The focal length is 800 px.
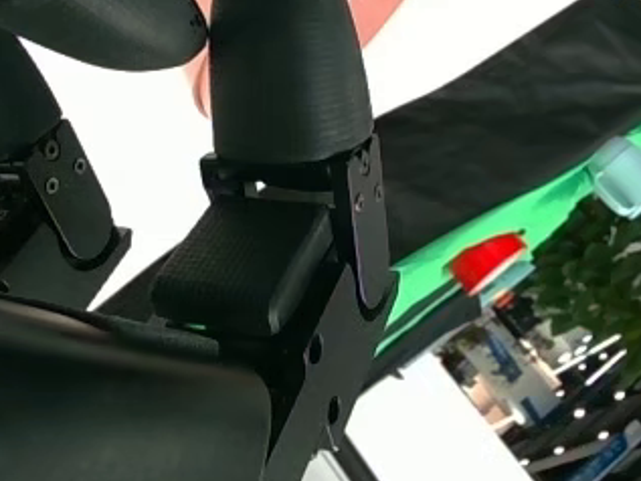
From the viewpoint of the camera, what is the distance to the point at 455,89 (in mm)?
947

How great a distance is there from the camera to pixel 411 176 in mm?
914

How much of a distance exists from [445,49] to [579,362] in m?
4.925

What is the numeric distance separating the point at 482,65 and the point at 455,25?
351 millimetres

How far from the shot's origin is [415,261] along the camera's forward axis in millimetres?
921

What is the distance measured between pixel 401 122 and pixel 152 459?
871 mm

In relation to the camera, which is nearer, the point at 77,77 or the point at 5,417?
the point at 5,417

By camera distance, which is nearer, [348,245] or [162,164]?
[348,245]

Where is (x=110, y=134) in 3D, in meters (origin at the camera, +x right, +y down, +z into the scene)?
(-0.108, -0.054, 0.403)

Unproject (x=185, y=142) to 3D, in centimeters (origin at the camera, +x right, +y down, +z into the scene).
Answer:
(-8.1, -5.9, 47.4)

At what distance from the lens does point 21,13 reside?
0.290 feet

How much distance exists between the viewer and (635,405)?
5147mm

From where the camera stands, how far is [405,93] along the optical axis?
67.4 centimetres

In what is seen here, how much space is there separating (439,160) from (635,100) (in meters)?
0.290

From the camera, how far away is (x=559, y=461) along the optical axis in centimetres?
527.8

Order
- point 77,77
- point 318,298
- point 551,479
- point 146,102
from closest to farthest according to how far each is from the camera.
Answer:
point 318,298 → point 77,77 → point 146,102 → point 551,479

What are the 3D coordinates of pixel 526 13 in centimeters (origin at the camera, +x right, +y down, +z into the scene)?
(18.6, -20.5, 71.1)

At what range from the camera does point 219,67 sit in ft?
0.396

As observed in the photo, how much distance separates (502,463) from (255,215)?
2.112 m

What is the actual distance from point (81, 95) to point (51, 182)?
23.8cm

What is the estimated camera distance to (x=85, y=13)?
91mm

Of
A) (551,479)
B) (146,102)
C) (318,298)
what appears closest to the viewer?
(318,298)

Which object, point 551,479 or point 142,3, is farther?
point 551,479
